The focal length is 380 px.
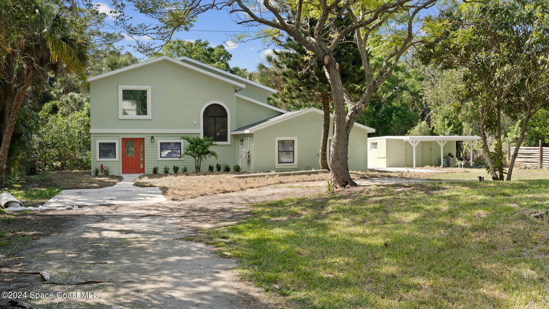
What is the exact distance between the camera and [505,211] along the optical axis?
22.2 feet

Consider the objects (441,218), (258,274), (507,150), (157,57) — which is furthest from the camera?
(507,150)

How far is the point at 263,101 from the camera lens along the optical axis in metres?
28.2

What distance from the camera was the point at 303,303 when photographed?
163 inches

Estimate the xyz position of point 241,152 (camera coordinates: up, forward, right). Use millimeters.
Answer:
(146, 23203, -1990)

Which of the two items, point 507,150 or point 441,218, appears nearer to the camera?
point 441,218

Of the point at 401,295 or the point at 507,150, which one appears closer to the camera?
the point at 401,295

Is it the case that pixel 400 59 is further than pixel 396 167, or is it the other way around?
pixel 400 59

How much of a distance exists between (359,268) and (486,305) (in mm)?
1575

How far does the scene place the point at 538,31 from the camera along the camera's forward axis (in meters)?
10.4

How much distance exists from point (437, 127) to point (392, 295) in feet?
119

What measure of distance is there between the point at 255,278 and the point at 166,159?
64.1 feet

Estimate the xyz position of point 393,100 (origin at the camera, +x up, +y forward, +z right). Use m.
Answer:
(6.14, 43.41, 13.54)

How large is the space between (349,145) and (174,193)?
13393mm

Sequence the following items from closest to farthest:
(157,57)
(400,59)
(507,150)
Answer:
1. (157,57)
2. (507,150)
3. (400,59)

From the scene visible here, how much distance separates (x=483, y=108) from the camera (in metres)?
11.9

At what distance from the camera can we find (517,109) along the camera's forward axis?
12203mm

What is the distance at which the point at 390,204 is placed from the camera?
8.55m

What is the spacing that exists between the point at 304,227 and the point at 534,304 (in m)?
4.27

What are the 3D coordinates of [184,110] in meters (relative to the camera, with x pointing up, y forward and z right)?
(2.71, 23.61, -5.56)

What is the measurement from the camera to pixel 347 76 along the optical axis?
1983 centimetres

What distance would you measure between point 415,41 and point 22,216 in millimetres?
12804

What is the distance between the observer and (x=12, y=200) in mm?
10352
